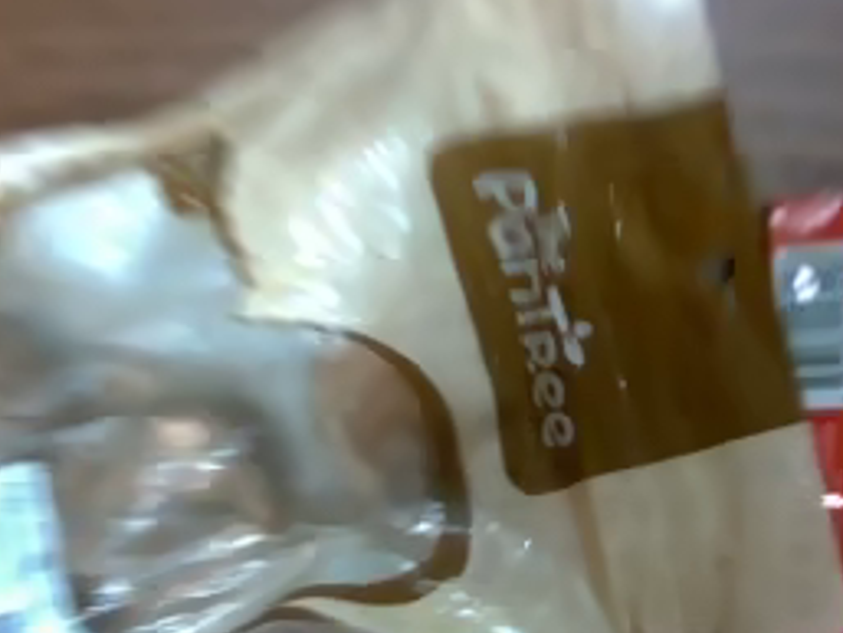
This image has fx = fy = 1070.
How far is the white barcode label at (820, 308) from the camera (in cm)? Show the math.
Physical size ≈ 3.2 cm
Endpoints: (820, 244), (820, 408)
Apparent size = 408 − 244 = 164 px
Distance = focal length × physical size ÷ apparent size = 1070 × 3.2 ÷ 164 = 20.9 cm
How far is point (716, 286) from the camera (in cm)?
21.0
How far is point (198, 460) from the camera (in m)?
0.226
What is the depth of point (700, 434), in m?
0.208
